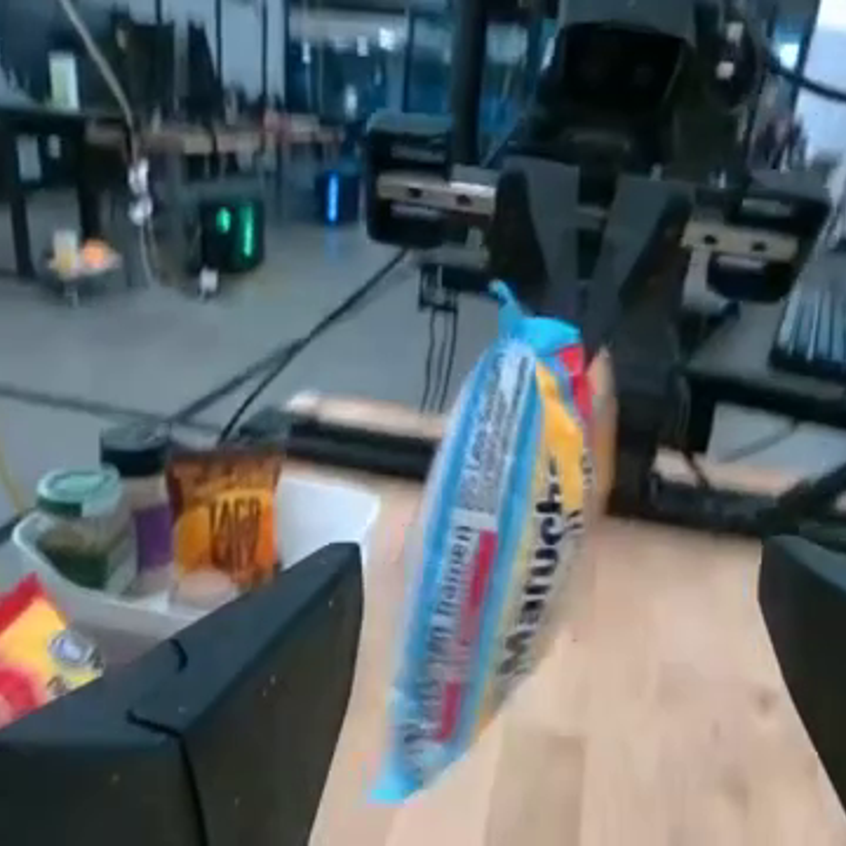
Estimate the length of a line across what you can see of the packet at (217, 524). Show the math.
True size: about 6.0 cm
Opposite edges: (175, 524), (273, 524)
Size in pixels = 273 - 175 = 98 px
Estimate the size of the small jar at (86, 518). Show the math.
True size: about 6.7 cm
Opposite edges: (86, 471), (86, 586)
Size in pixels = 586 - 471 = 115 px
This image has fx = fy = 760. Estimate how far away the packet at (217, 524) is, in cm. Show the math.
Depth = focal length * true size / size in pixels = 760 * 6.0 / 98 = 46.5 cm
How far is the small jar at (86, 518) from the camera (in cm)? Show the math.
Depth = focal length * true size / size in pixels = 760 * 6.7 / 115 = 44.3 cm
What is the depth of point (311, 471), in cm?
72.7
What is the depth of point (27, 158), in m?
4.026
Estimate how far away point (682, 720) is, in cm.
47.1
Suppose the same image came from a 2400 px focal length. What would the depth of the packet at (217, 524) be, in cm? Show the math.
Depth = focal length * true size / size in pixels = 2400 * 6.0 / 98 = 146.9 cm
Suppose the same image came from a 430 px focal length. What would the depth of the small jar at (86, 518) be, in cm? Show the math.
Depth = focal length * true size / size in pixels = 430 * 6.7 / 115 = 25.1 cm
